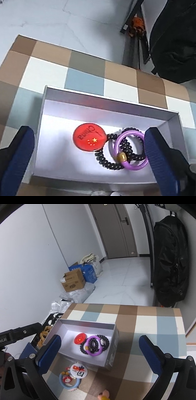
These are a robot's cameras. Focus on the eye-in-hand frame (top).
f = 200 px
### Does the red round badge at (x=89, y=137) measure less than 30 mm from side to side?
No

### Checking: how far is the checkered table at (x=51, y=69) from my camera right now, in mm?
299 mm

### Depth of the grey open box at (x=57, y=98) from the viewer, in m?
0.219 m

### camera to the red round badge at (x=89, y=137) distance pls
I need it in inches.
9.4 in

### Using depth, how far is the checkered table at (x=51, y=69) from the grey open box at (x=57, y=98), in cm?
9.1 cm

